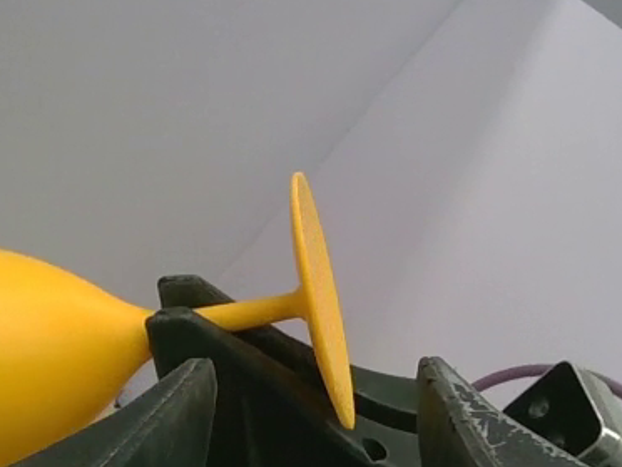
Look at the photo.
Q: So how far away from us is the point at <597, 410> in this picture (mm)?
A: 226
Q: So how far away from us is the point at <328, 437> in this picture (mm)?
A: 196
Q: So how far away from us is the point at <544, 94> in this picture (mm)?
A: 847
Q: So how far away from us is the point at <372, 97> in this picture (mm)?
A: 987
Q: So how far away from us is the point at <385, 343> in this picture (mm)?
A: 880
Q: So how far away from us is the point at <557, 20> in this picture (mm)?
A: 863
